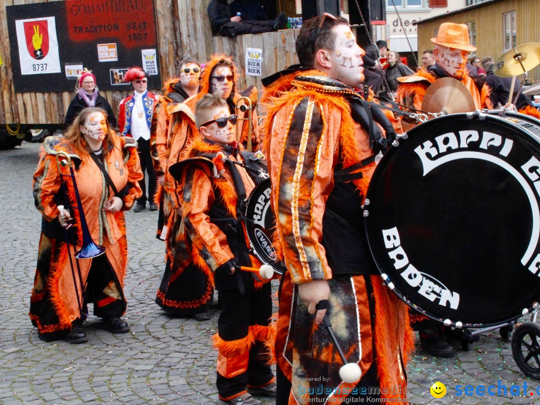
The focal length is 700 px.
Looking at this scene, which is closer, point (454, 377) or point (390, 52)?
point (454, 377)

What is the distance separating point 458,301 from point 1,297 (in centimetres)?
512

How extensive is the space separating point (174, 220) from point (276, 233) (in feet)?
8.19

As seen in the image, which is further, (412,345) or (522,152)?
(412,345)

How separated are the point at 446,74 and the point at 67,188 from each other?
289 centimetres

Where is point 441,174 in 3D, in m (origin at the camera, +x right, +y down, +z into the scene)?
(0.65, -0.11, 2.66)

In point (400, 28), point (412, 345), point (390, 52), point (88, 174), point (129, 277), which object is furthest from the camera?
point (400, 28)

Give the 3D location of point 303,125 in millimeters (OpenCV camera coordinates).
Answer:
(128, -296, 2684)

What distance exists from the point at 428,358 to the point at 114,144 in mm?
2840

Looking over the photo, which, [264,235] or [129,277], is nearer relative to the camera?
[264,235]

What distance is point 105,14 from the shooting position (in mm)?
12736

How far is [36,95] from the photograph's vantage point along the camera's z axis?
14343mm

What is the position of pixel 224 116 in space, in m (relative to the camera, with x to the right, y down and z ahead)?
(-0.27, -0.52, 4.23)

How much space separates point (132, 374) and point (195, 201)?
138 centimetres

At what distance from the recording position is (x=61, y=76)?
45.0ft

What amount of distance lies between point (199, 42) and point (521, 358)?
8.96 meters

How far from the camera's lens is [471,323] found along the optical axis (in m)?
2.64

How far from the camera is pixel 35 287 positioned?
541cm

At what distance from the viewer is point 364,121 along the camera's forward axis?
2.80 metres

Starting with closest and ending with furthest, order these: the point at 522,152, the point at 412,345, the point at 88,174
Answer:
1. the point at 522,152
2. the point at 412,345
3. the point at 88,174

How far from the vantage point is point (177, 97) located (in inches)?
253

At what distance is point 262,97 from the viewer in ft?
10.4

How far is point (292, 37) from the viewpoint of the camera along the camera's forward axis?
1109cm
